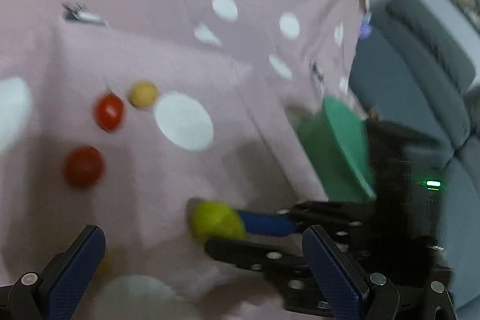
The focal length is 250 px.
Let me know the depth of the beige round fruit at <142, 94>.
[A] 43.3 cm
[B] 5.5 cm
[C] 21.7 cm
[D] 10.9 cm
C
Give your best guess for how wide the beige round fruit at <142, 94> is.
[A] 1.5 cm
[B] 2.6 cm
B
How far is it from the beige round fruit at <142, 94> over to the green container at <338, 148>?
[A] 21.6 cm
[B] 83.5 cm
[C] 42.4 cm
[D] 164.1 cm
A
